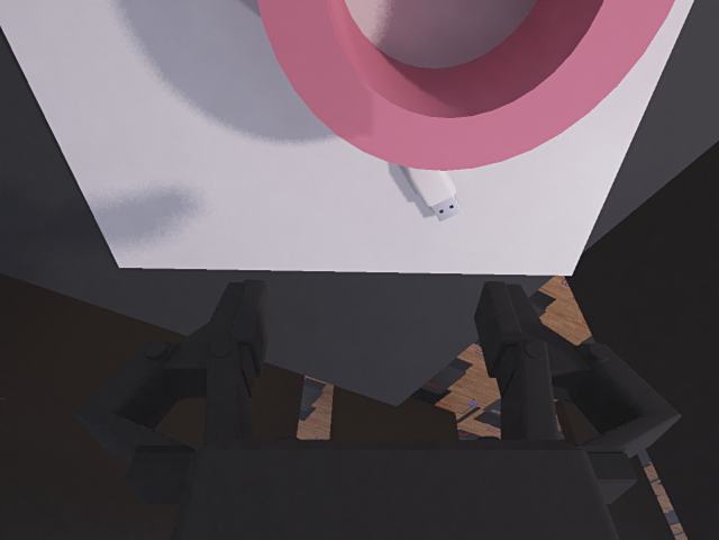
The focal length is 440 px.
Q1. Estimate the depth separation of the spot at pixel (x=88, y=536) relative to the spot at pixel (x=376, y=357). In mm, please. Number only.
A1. 91

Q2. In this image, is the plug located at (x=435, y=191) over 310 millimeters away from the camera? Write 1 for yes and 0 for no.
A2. 0

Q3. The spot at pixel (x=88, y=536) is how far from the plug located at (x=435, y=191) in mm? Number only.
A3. 444

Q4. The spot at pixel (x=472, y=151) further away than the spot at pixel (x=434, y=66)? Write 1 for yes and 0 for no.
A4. 0

